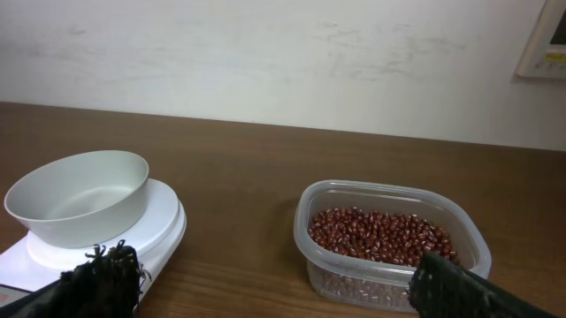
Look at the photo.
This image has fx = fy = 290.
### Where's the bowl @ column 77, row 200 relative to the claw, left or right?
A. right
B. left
B

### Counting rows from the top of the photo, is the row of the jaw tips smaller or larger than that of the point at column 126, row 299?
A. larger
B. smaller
B

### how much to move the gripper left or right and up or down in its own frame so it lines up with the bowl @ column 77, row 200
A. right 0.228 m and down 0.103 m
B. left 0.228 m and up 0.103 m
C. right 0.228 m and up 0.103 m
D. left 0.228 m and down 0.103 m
D

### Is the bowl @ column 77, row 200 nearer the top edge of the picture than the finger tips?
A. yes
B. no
A

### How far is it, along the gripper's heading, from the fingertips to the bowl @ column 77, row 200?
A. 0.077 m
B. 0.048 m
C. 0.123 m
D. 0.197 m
D

